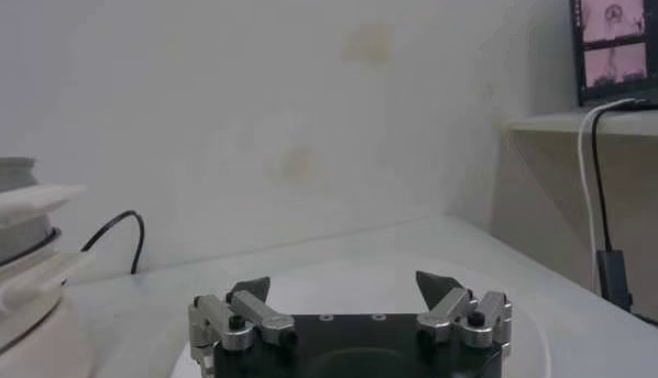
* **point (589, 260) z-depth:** 734 mm
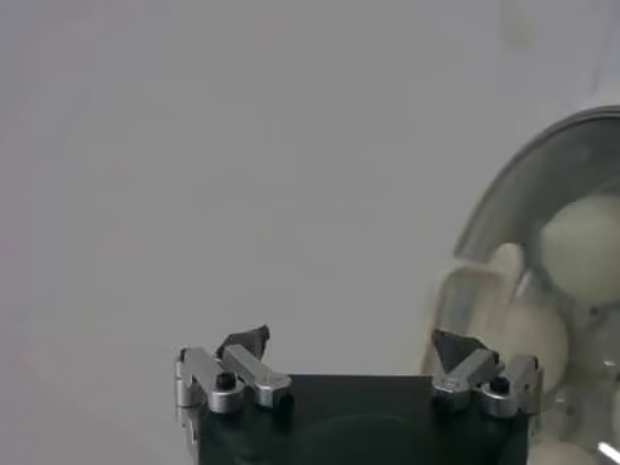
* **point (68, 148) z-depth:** 561 mm
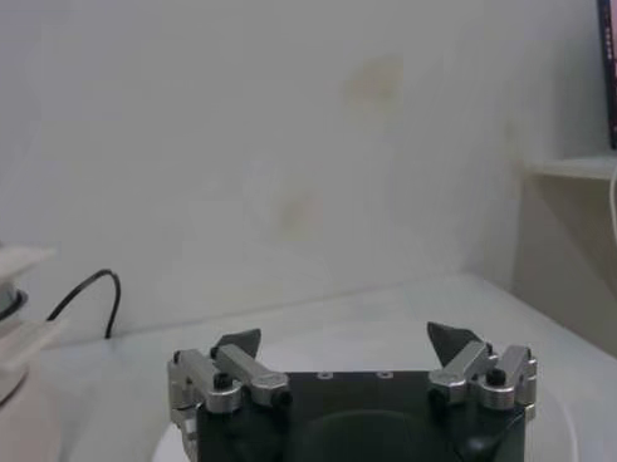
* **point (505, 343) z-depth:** 433 mm
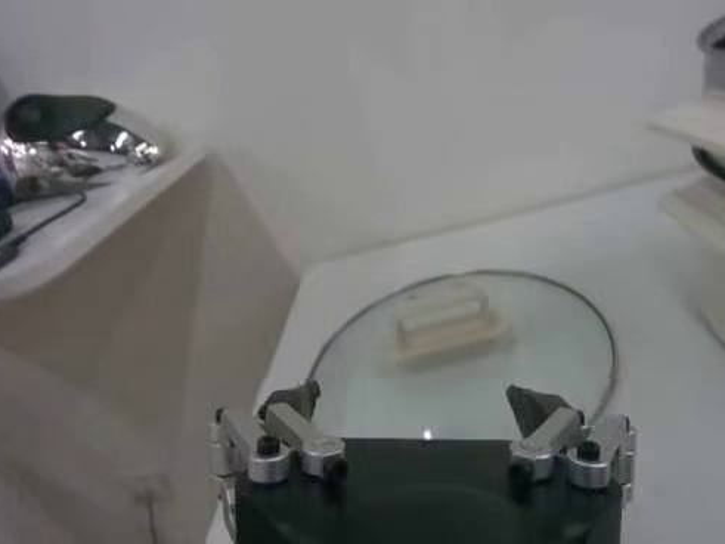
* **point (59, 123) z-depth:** 587 mm
